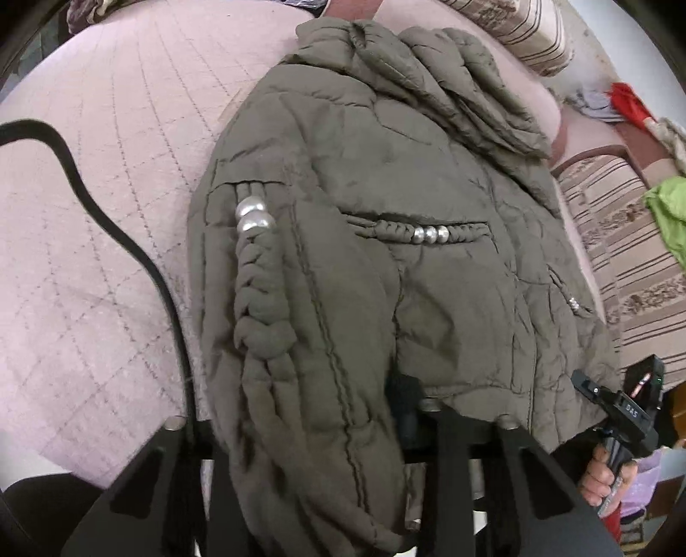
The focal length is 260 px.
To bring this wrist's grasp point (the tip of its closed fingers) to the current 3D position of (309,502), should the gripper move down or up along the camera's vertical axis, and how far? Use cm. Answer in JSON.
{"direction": "down", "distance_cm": 2.0}

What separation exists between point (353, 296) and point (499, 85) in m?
0.37

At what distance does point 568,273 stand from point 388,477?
389mm

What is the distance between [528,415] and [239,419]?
19.2 centimetres

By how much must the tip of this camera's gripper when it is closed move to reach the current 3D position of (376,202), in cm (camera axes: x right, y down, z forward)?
(2.1, -8.5, 2.0)

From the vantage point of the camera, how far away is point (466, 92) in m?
0.22

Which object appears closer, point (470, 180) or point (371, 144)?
point (371, 144)

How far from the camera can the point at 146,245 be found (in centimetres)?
11.6

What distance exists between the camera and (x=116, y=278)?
0.10m

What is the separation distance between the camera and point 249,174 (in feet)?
0.35

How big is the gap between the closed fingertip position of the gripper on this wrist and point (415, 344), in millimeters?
41

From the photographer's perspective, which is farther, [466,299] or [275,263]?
[466,299]

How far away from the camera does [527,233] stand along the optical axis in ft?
0.77

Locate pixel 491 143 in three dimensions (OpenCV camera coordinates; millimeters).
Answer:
(196, -187, 266)

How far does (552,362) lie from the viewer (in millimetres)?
178

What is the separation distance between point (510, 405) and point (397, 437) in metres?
0.11

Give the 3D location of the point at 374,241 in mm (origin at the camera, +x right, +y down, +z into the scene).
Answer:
(18, -25, 144)

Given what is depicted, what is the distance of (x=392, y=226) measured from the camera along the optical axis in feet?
0.49

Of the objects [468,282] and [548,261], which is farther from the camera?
[548,261]

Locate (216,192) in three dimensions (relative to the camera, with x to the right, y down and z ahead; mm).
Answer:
(-54, -41, 100)

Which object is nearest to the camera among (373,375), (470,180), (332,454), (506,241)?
(332,454)

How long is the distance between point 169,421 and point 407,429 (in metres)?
0.08

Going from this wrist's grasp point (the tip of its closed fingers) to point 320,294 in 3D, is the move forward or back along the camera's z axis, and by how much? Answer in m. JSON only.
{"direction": "back", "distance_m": 0.042}

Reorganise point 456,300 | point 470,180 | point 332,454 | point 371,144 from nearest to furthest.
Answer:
1. point 332,454
2. point 456,300
3. point 371,144
4. point 470,180

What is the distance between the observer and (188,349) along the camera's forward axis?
113 millimetres

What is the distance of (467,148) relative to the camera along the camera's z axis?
269 millimetres

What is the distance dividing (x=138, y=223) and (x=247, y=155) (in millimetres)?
77
